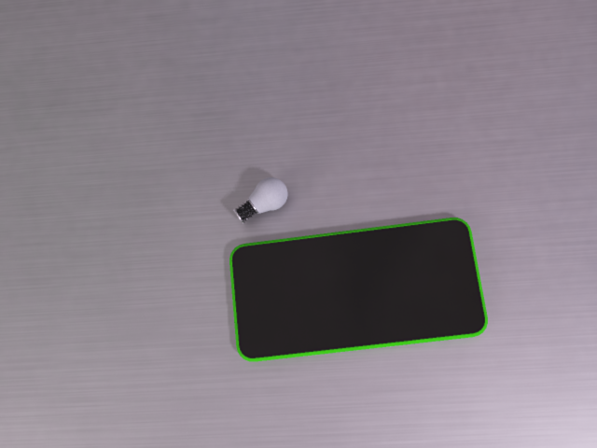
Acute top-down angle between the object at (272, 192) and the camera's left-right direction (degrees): 35
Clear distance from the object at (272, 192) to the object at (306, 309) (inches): 0.5
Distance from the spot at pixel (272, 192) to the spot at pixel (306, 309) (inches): 2.9
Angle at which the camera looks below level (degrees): 76
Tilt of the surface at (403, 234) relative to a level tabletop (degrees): 0
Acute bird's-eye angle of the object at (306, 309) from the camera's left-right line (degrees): 6
